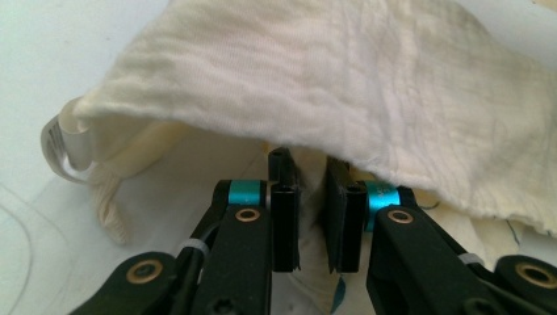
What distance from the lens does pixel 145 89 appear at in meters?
0.076

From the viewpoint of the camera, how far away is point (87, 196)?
111 millimetres

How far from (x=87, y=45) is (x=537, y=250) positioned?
23.2cm

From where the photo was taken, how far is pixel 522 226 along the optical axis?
13.4cm

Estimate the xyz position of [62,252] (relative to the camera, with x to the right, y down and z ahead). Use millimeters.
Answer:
(-77, 34, 100)

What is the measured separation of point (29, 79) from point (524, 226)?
0.244m

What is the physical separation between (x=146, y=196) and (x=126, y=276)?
67 mm

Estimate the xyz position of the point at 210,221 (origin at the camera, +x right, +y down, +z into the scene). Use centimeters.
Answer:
(-1.8, 1.7, 7.4)

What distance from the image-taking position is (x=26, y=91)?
0.424 feet

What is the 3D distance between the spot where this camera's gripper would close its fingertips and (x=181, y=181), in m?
0.051

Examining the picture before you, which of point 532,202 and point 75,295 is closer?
point 75,295

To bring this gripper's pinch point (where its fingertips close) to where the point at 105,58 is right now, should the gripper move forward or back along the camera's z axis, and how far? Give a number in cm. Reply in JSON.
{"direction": "forward", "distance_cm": 3.2}

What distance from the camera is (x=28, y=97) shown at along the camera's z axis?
0.128 m

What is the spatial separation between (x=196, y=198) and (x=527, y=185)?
172mm

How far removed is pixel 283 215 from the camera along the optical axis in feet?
0.257

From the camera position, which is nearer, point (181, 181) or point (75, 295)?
point (75, 295)

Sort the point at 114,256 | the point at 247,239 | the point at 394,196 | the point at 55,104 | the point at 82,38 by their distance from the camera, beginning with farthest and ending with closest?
the point at 82,38 > the point at 55,104 > the point at 114,256 > the point at 394,196 > the point at 247,239

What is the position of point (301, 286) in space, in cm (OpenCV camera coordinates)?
(0.7, 4.2, 9.2)

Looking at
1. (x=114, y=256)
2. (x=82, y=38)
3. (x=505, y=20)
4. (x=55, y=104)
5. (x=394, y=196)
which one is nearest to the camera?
(x=394, y=196)

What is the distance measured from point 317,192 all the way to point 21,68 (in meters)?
0.151

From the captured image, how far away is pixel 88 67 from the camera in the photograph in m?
0.141

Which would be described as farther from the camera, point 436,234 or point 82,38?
point 82,38

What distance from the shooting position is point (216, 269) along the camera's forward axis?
2.08 inches

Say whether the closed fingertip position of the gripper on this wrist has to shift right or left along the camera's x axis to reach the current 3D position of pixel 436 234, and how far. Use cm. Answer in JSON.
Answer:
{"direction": "right", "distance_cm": 2.5}

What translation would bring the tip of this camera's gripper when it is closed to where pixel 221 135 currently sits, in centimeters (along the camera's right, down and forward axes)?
(-3.3, -1.6, 0.4)

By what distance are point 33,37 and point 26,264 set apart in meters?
0.116

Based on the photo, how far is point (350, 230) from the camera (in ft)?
0.255
